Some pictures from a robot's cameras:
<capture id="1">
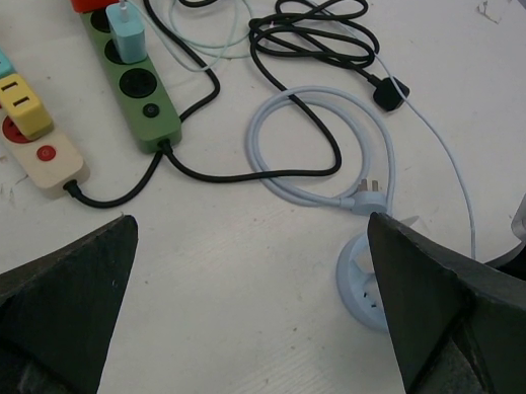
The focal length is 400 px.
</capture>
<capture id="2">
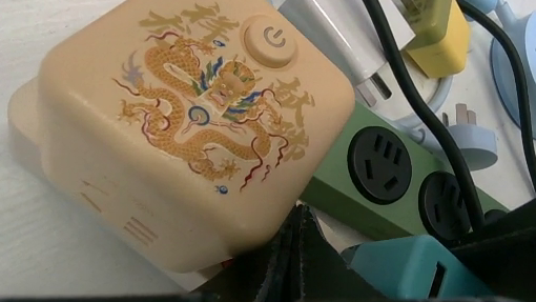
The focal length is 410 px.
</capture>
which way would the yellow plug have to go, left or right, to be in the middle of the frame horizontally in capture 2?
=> left
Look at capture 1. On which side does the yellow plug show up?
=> left
